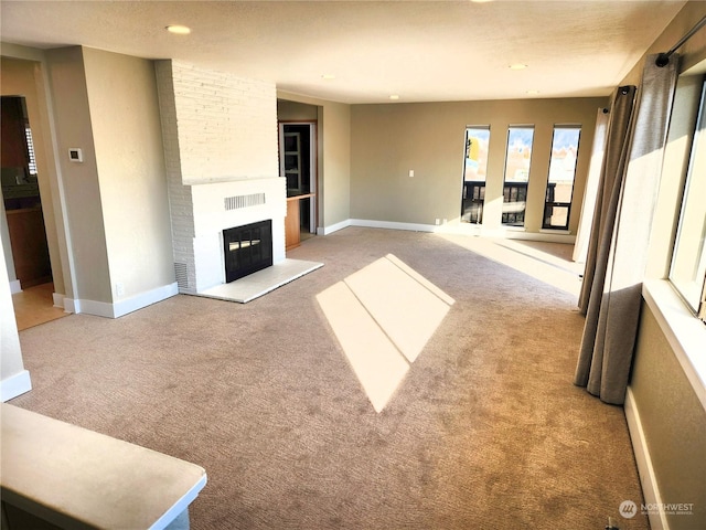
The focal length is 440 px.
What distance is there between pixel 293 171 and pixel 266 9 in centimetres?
633

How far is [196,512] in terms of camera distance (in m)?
2.00

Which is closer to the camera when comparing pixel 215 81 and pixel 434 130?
pixel 215 81

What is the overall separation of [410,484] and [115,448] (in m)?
1.46

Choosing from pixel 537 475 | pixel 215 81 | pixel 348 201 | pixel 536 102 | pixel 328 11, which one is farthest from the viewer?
pixel 348 201

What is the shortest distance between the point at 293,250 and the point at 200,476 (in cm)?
624

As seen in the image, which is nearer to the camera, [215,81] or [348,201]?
[215,81]

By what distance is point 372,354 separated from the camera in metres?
3.62

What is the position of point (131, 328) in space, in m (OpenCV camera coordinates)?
(-2.04, 0.59, 4.07)

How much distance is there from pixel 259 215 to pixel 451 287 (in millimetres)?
2630

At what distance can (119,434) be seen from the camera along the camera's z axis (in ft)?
8.36

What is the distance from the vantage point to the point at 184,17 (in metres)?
2.86

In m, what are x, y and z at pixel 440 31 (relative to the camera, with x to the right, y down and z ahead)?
(0.62, -1.64, 3.11)

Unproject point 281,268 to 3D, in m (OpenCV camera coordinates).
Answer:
(-0.97, 0.05, 6.03)

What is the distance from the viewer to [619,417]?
2.74 metres

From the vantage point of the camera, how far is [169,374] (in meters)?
3.24

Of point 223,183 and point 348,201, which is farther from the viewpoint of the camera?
point 348,201

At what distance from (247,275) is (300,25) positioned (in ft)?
11.1

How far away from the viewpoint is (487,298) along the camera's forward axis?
502cm

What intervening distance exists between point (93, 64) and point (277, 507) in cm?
393

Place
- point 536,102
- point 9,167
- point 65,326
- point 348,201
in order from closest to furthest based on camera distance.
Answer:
1. point 65,326
2. point 9,167
3. point 536,102
4. point 348,201

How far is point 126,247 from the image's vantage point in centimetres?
440

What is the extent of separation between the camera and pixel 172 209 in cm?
483
